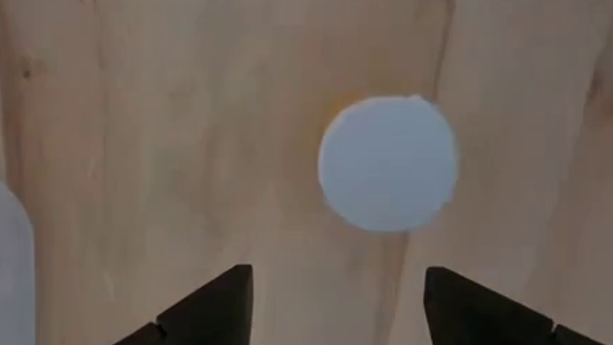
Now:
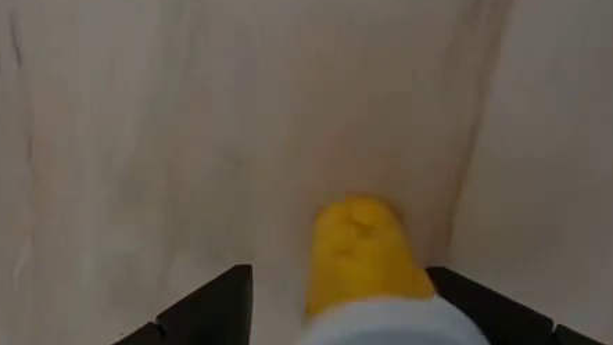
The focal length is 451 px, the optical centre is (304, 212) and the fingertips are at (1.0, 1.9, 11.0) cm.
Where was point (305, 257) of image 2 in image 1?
[316, 174]
